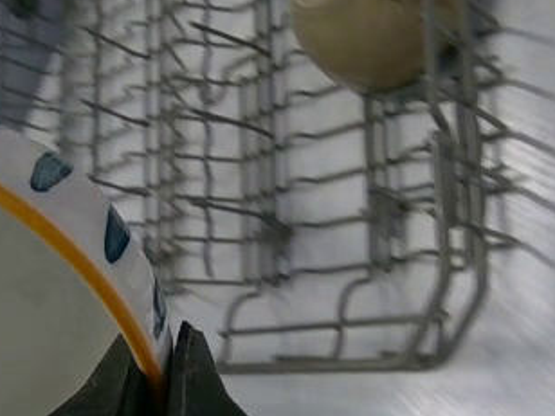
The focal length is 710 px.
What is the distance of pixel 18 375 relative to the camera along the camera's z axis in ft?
0.506

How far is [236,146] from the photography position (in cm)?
51.5

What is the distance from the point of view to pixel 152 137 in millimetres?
575

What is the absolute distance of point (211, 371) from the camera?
11.3 centimetres

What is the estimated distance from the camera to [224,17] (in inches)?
21.63

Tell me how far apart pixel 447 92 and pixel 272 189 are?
18.6cm

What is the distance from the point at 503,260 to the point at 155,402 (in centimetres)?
29.3

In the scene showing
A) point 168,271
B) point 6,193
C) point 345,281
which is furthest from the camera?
point 168,271

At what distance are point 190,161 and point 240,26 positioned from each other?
0.348 feet

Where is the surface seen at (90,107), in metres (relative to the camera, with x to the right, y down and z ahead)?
(-0.170, -0.092, 0.640)

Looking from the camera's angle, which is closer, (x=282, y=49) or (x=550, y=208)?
(x=550, y=208)

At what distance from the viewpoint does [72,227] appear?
112 millimetres

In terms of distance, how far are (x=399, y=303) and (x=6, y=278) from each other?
292 mm

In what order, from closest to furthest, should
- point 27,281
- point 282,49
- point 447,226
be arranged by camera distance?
point 27,281 < point 447,226 < point 282,49

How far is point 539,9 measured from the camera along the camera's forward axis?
38.7 cm

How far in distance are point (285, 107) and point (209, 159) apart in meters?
0.073

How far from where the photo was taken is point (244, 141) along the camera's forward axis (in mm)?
511

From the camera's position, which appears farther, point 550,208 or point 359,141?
point 359,141

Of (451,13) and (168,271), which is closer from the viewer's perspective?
(451,13)

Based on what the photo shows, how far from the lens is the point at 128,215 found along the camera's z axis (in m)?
0.579

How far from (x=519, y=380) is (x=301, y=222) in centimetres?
16.4

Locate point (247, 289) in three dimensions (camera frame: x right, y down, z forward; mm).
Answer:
(-21, 55, 482)

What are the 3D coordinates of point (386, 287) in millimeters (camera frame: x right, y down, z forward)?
(61, 45, 413)
